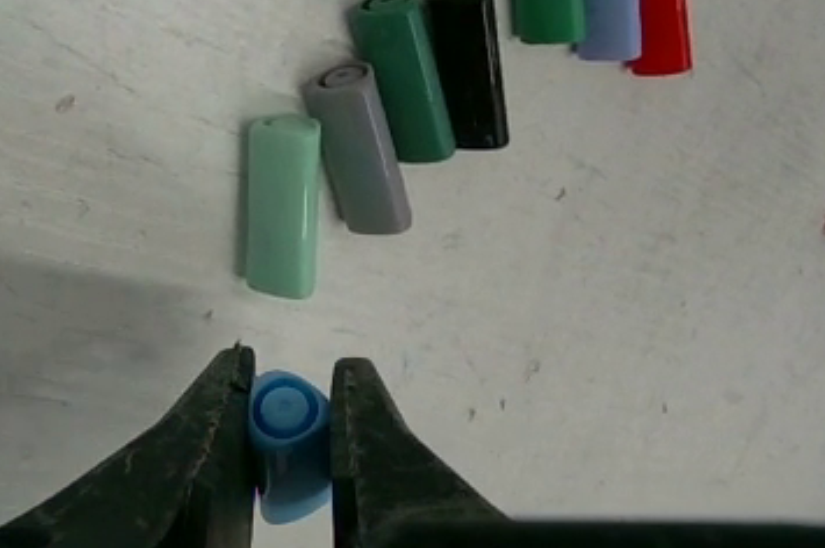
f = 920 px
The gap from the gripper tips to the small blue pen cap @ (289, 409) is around 0.020 metres.
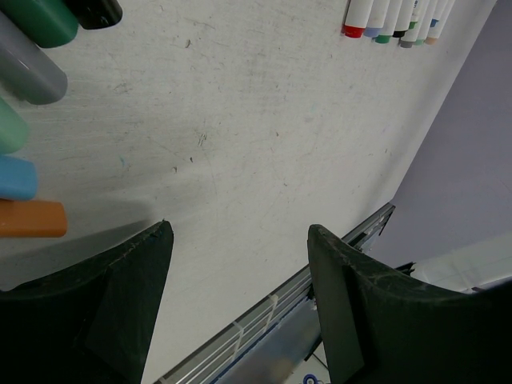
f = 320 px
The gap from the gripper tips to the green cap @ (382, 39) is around 0.194 metres.
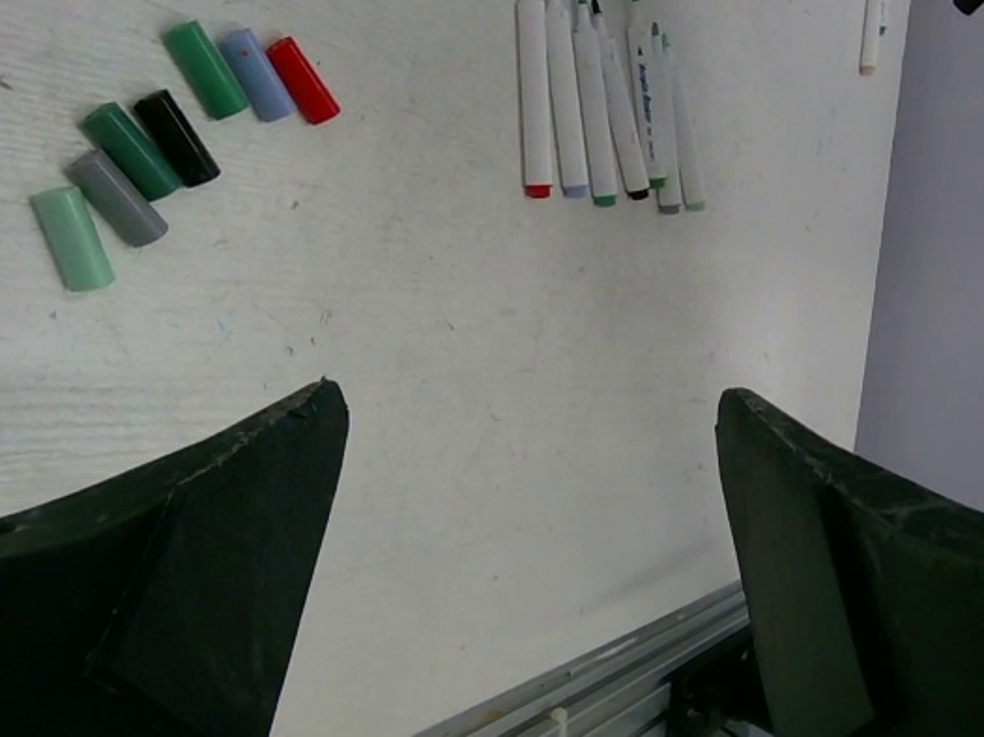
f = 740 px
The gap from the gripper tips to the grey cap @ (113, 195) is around 0.158 metres.
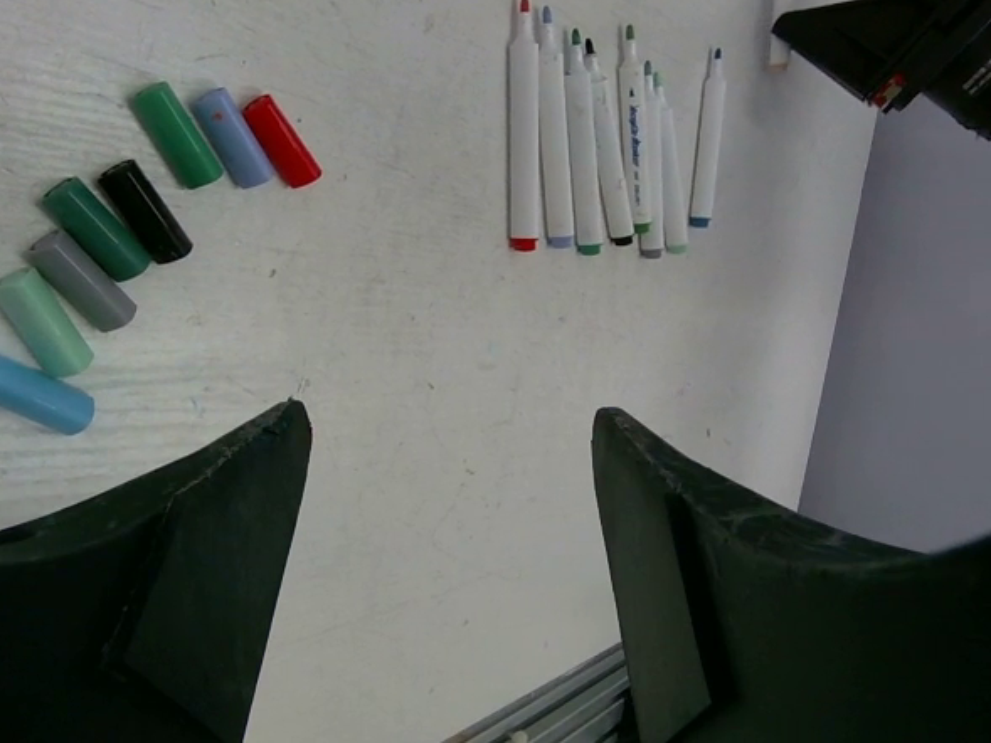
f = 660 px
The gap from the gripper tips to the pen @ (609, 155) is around 0.244 metres.
